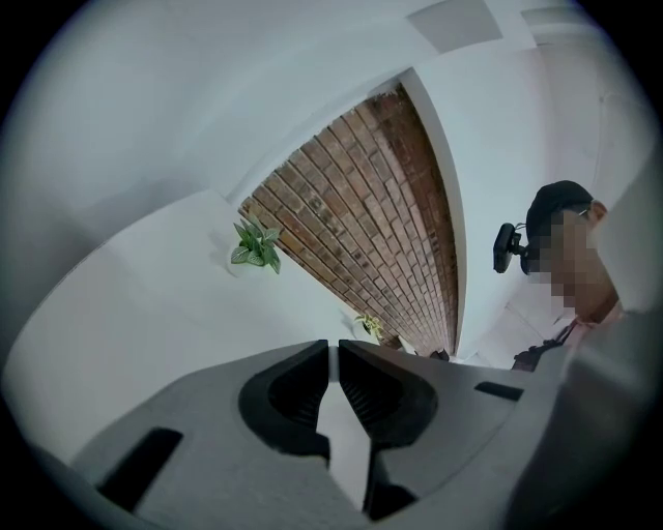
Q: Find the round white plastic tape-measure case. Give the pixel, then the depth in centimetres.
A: not in frame
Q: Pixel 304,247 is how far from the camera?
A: roughly 64.9 centimetres
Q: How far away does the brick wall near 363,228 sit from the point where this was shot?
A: roughly 66.2 centimetres
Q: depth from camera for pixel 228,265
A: roughly 20.5 centimetres
